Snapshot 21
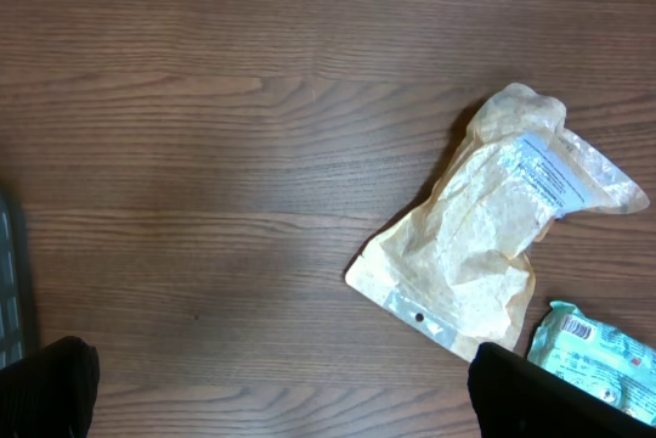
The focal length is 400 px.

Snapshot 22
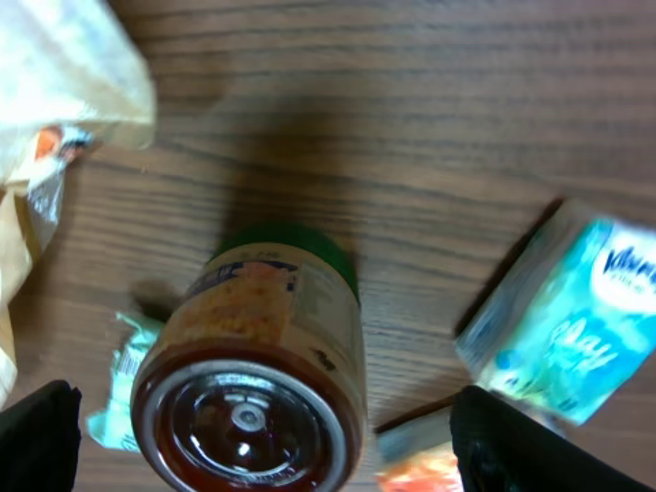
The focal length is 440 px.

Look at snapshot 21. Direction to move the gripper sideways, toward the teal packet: right.
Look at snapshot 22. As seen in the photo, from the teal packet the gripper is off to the right.
